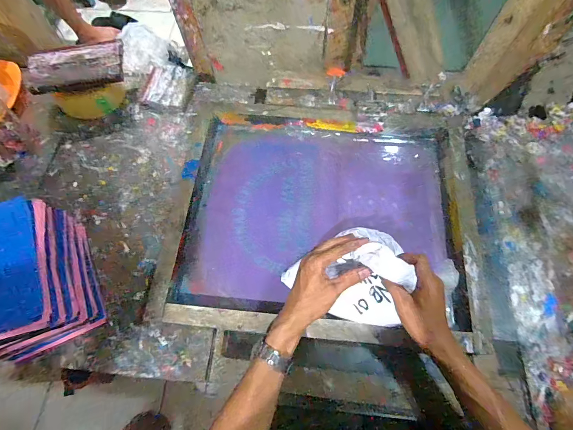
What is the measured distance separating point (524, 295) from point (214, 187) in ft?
2.000

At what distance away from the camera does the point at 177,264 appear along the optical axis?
54.7cm

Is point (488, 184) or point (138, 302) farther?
point (488, 184)

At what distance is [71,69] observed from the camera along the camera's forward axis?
2.142 feet

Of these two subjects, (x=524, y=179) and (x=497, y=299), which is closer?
(x=497, y=299)

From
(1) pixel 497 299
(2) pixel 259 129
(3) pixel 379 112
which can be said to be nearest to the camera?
(1) pixel 497 299

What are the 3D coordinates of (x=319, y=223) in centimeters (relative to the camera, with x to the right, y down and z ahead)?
(6.5, 1.6, 60.9)

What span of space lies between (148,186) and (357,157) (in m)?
0.443

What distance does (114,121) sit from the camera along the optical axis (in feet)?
2.321

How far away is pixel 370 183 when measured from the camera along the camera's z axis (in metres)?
0.639

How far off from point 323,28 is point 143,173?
498 mm

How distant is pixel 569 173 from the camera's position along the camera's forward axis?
24.88 inches

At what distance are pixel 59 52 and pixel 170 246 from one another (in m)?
0.492

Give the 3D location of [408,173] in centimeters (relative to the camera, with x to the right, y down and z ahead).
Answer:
(25.5, -8.7, 64.4)

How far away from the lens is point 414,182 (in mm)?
635

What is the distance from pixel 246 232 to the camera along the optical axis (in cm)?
60.5

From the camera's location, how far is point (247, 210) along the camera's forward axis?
62.4 cm

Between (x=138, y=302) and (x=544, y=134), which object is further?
(x=544, y=134)

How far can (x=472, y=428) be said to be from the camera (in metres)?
0.394

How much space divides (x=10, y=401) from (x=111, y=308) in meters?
0.836

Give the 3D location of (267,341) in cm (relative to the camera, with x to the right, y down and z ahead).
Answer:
(-2.5, 17.0, 41.3)

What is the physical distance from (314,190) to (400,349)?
328 millimetres

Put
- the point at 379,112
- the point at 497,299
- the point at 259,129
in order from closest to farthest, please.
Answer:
the point at 497,299 < the point at 379,112 < the point at 259,129
